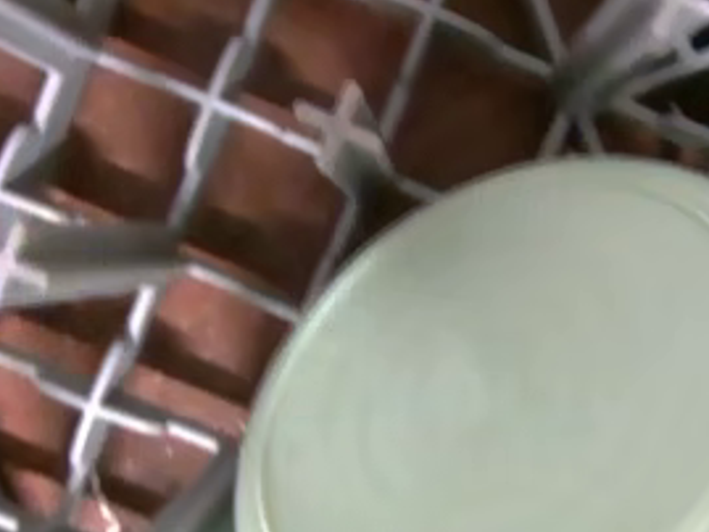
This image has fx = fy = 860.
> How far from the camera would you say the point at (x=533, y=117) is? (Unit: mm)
210 millimetres
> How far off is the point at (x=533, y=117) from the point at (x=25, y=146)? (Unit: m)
0.119 metres
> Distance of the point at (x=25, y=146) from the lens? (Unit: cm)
20.8 centimetres
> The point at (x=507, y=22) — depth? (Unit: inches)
8.2 inches
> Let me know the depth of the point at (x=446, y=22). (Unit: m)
0.200 metres
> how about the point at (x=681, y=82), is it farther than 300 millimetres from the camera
no
